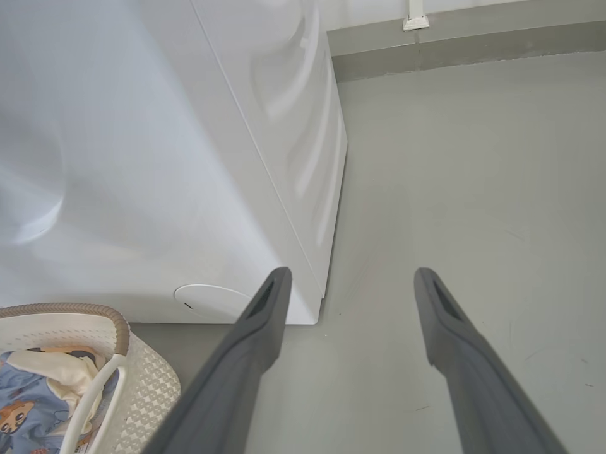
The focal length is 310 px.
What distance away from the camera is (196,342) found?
44.8 cm

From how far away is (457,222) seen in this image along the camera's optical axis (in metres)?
0.44

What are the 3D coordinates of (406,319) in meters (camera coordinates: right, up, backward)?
(0.128, -0.115, -0.370)

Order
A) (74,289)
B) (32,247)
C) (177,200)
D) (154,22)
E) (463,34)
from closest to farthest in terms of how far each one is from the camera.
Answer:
(154,22) < (177,200) < (32,247) < (74,289) < (463,34)

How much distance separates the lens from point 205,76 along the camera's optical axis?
0.620ft

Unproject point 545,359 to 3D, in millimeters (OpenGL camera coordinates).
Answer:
(256, -141, -292)

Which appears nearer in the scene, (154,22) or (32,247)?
(154,22)

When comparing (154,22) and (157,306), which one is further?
(157,306)

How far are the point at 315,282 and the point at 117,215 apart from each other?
21.3 centimetres

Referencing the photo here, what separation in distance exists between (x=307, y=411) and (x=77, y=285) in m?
0.32

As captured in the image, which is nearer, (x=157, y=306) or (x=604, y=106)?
(x=157, y=306)

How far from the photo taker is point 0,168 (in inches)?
10.94

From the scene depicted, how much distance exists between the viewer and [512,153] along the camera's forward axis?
48.9cm

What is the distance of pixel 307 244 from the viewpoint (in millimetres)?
356

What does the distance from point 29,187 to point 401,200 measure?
0.45 m

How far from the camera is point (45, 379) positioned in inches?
15.04

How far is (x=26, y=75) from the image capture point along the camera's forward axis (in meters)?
0.19

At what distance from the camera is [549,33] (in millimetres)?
617

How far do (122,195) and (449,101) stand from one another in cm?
64.6

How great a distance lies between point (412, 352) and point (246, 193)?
0.26 meters

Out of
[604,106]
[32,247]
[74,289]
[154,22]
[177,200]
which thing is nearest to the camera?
[154,22]

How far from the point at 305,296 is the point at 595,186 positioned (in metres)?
0.45

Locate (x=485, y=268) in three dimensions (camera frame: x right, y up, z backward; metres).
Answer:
(0.239, -0.055, -0.378)
